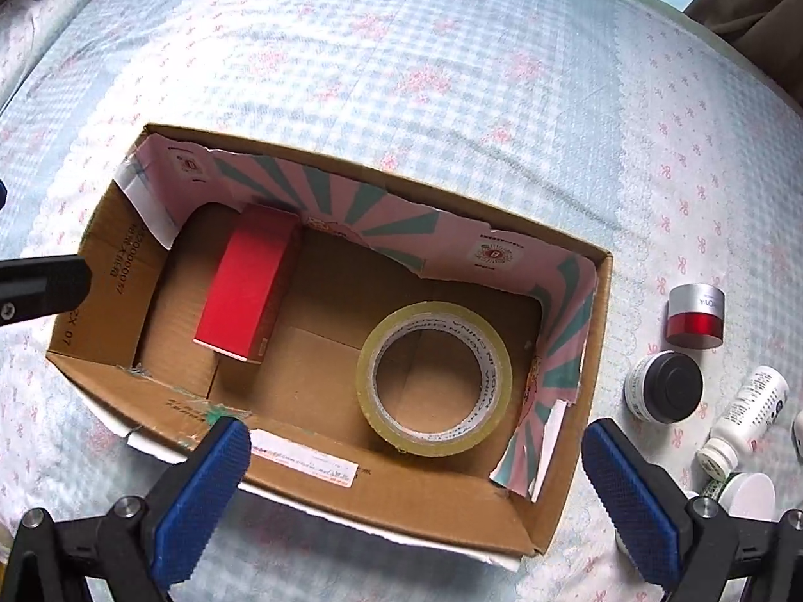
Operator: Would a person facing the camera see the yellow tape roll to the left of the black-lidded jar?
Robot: no
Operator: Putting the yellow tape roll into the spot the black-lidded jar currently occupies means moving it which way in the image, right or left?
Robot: right
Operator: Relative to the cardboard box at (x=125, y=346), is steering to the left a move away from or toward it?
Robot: toward
